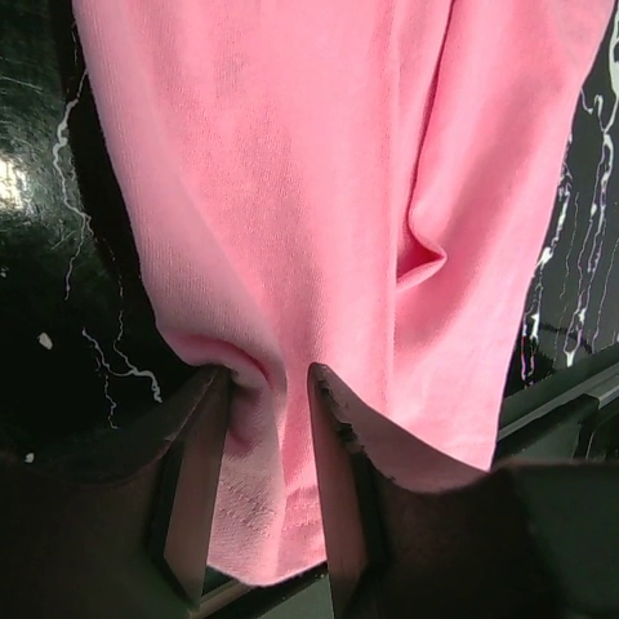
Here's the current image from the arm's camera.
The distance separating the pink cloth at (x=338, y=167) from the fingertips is 7 cm.
